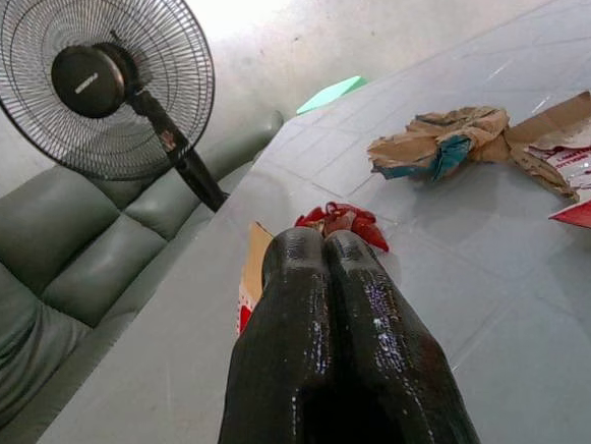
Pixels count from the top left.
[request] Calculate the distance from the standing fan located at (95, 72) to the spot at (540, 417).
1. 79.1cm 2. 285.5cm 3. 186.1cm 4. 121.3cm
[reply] 1.
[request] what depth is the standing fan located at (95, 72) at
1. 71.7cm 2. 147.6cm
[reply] 1.
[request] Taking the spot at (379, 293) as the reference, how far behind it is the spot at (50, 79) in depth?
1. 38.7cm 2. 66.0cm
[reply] 2.
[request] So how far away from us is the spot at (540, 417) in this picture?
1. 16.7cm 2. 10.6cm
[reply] 1.
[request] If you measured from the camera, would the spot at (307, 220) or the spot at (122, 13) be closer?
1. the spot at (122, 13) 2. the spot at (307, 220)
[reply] 2.
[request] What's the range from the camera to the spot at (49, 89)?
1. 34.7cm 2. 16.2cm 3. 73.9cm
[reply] 3.
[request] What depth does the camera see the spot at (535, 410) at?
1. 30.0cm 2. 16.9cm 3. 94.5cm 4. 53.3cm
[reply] 2.
